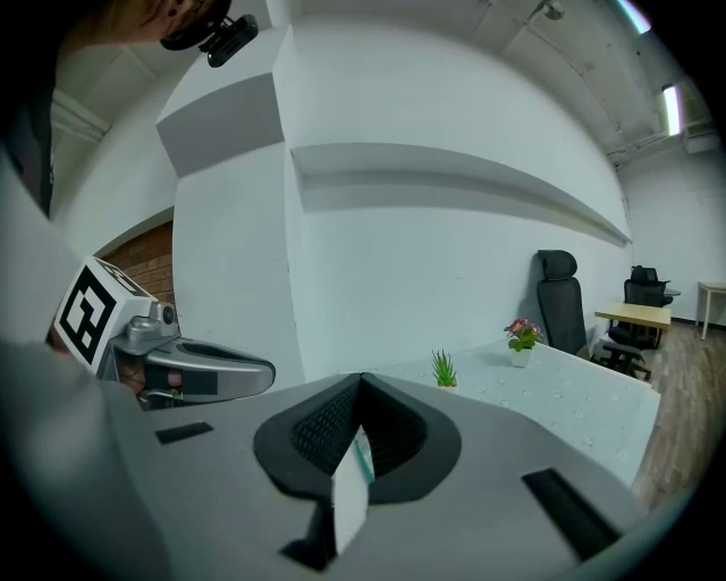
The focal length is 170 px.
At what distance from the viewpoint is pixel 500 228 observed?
2.151ft

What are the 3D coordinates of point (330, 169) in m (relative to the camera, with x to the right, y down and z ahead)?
(-0.118, -0.437, 0.550)

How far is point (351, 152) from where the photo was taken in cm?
46.5

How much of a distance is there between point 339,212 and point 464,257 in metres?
0.522

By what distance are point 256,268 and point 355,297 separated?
327 mm

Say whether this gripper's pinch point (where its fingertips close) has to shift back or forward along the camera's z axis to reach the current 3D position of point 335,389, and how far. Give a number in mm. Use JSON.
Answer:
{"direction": "back", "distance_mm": 19}

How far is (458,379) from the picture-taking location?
439 millimetres

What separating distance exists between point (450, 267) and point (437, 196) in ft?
0.963

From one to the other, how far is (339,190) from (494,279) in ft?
2.453

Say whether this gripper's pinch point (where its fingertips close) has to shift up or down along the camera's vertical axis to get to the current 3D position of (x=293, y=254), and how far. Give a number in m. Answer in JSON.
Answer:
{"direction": "up", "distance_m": 0.144}

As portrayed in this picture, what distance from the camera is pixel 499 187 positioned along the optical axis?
65.2 cm

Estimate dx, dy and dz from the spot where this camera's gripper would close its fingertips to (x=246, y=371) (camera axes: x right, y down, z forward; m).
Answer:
(-0.087, 0.014, 0.009)

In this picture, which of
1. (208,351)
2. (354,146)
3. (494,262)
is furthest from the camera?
(494,262)

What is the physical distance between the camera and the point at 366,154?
48.3cm

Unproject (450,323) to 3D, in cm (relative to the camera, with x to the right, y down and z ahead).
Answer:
(35.2, 14.1, 63.5)

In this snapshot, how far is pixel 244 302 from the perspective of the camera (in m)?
0.389

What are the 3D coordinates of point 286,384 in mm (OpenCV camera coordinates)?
(-206, 257, 406)

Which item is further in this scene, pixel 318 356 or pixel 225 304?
pixel 318 356

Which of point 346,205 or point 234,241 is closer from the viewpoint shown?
point 234,241

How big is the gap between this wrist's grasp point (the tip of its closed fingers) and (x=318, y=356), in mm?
522

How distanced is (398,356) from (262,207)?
2.143 ft

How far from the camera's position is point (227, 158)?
1.176ft

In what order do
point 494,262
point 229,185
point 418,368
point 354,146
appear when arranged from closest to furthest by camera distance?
point 229,185 → point 354,146 → point 418,368 → point 494,262

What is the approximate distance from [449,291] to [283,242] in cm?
60.2

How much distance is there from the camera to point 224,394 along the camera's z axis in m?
0.098

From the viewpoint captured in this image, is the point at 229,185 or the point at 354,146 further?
the point at 354,146

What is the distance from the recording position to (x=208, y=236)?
0.370m
